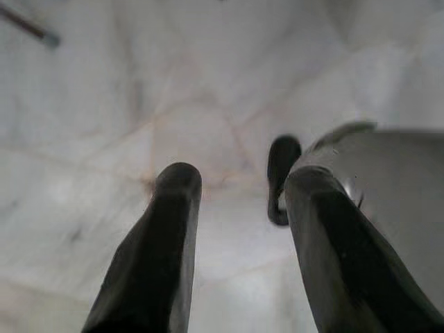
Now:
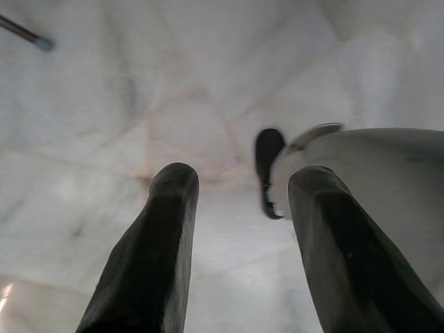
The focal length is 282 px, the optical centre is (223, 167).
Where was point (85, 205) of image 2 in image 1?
[85, 208]
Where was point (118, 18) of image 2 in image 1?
[126, 19]
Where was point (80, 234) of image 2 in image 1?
[78, 238]
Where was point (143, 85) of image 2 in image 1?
[149, 87]
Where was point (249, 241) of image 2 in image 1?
[252, 248]
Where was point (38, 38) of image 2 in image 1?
[44, 34]
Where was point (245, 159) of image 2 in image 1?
[251, 165]
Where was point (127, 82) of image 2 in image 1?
[133, 84]
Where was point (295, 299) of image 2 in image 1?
[296, 308]
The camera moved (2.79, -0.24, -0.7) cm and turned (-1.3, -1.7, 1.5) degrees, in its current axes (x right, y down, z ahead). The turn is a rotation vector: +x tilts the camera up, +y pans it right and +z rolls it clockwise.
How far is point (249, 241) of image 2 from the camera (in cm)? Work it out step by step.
Same point in image 1: (252, 248)
Lens distortion: small
Corrected for the turn = (252, 248) rotated by (1.3, 1.7, -1.5) degrees = (262, 241)
Shift in x = 262 - 249 = 13 px
Pixels from centre = 262 - 223 = 39 px
Depth = (focal length * move right - pixels from centre * move ahead) / shift = (282 * 2.79 - 39 * (-0.7)) / 13 = (786.78 - (-27.3)) / 13 = 814.08 / 13 = 62.6 cm
